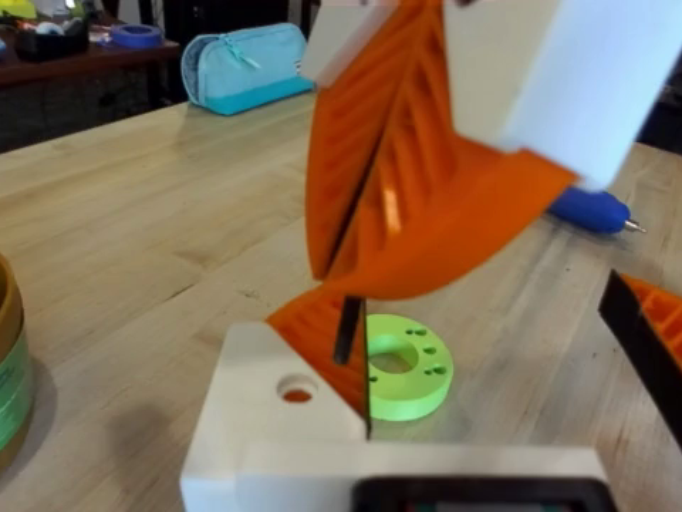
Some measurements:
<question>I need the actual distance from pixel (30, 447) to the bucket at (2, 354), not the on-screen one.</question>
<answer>8.2 centimetres</answer>
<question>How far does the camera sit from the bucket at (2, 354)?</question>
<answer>25.1 centimetres</answer>
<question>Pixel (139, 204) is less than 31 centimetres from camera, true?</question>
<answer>no</answer>
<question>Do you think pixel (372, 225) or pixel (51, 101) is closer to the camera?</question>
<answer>pixel (372, 225)</answer>
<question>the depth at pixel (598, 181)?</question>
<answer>10.8 centimetres</answer>
